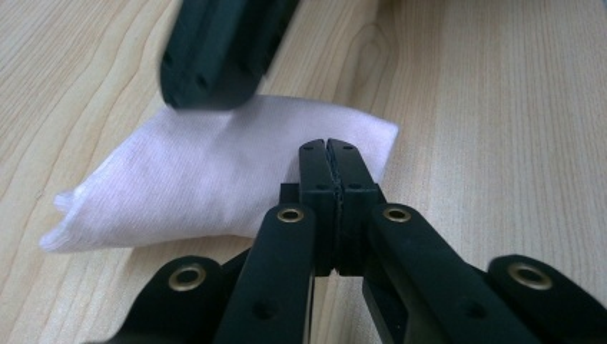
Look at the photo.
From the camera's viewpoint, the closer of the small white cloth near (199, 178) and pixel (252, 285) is pixel (252, 285).
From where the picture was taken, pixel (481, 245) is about 11.0cm away.
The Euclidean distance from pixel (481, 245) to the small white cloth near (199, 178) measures 9.9cm.
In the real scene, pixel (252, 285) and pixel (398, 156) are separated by 9.5cm, point to point.
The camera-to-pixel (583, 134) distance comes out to 12.9cm.
